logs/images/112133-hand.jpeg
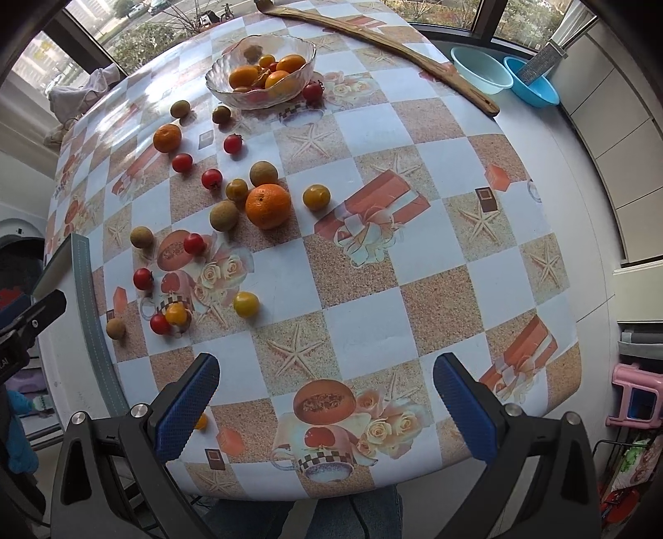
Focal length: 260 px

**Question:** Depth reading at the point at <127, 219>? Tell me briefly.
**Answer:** Somewhere near 23.9 cm.

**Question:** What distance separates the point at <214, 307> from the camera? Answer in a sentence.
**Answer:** The depth is 21.7 cm.

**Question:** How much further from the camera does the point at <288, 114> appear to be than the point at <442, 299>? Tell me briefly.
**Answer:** 3.2 cm more distance.

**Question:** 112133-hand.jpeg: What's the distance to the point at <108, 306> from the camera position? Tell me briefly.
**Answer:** Looks like 23.0 cm.

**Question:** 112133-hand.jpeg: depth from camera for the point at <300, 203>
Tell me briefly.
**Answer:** Looks like 21.9 cm.

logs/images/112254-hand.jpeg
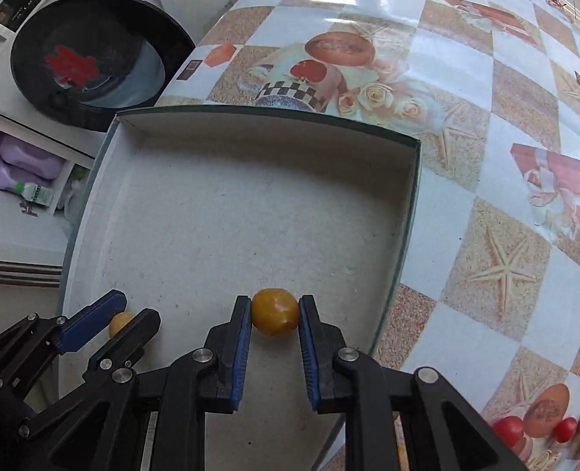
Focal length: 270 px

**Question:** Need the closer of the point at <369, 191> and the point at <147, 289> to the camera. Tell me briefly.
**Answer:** Closer: the point at <369, 191>

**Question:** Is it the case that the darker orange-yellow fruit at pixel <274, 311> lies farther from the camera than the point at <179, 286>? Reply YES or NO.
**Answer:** NO

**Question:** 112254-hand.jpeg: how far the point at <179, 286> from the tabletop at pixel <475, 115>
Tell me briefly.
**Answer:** approx 21.8 cm

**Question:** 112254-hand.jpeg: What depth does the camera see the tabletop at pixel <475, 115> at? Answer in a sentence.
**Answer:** It's roughly 12.7 cm from the lens.

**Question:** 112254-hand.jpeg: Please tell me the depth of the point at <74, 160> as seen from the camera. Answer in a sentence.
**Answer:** It's about 61.9 cm away.

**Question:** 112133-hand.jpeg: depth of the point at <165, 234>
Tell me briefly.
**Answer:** Roughly 23.0 cm from the viewpoint.

